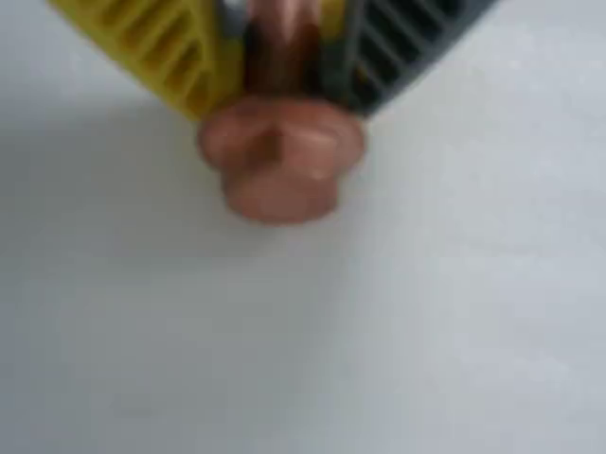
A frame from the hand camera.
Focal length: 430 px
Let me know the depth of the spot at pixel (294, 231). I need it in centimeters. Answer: 12.8 cm
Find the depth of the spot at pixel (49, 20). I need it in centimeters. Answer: 11.6 cm
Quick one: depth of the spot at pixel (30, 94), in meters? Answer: 0.121 m
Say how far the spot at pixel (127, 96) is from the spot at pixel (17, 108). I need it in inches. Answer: 1.3 in
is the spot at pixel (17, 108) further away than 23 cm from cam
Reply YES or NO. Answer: NO
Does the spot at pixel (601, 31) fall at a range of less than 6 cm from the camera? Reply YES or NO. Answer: NO
